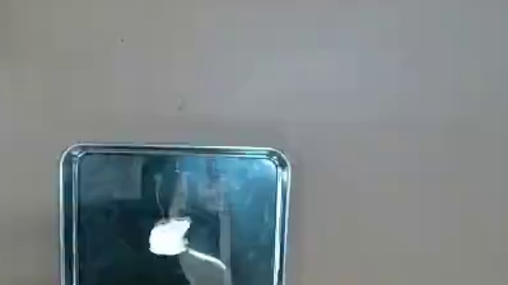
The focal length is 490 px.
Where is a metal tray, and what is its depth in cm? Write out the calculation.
Location: (175, 232)
Endpoints: (61, 227), (285, 233)
Apparent span = sqrt((285 - 61)^2 + (233 - 227)^2) = 224 px
Physical span: about 26.7 cm
Depth = focal length * physical span / apparent span = 490 * 26.7 / 224 = 58.4 cm
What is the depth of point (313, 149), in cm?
58.4
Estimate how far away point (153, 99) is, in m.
0.577
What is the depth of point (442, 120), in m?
0.580
